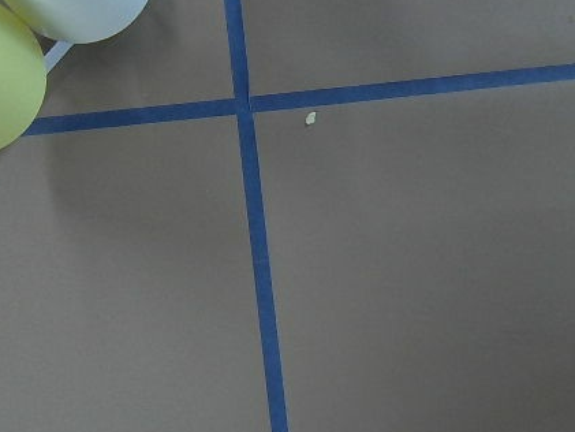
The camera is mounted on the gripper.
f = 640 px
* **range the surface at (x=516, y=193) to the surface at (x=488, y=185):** 0.018 m.
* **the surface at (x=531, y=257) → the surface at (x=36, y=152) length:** 0.300 m.
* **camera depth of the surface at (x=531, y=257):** 0.380 m.
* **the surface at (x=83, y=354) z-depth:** 0.367 m.
